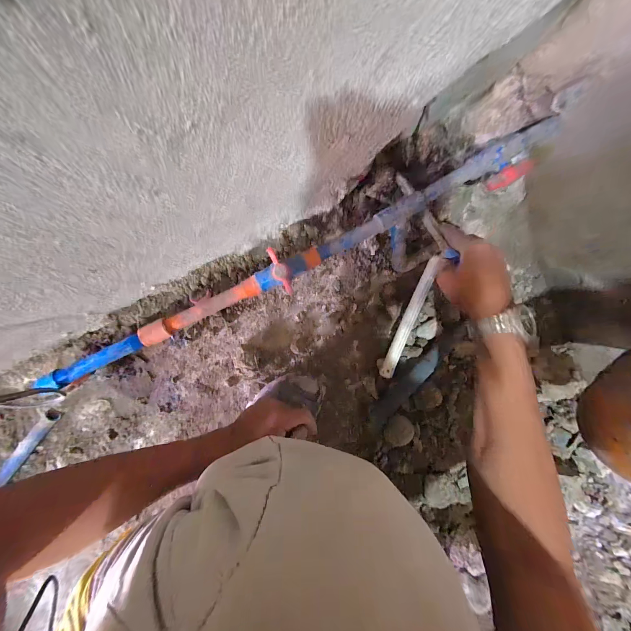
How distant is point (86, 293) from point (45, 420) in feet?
0.943

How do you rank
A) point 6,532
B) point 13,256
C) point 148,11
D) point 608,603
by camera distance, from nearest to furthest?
point 148,11
point 13,256
point 6,532
point 608,603

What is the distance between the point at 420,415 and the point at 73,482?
466mm

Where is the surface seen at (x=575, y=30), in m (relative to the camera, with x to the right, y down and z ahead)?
(0.302, -0.331, 0.324)

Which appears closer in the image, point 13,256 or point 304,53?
point 304,53

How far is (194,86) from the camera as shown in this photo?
14.3cm

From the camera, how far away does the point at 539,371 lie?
45.9 centimetres

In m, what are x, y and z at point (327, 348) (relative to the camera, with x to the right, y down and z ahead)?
(0.021, 0.059, 0.501)

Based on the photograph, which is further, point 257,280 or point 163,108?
point 257,280

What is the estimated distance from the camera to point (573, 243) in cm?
44.0

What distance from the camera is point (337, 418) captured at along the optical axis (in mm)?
504

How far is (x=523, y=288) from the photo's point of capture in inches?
20.04

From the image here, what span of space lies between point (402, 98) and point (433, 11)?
0.091 metres

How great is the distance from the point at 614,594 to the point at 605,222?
0.710 metres

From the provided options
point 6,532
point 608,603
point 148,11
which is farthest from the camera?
point 608,603

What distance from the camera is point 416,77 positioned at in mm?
248

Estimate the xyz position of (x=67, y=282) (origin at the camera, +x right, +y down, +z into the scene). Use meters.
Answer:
(-0.245, -0.033, 0.275)

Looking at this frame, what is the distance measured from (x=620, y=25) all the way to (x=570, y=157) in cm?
13.4

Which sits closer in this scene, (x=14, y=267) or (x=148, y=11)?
(x=148, y=11)

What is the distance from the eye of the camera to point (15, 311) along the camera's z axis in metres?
0.272

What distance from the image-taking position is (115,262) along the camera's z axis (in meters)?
0.284

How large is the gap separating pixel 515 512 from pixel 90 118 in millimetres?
442

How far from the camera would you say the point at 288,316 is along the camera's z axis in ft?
1.604
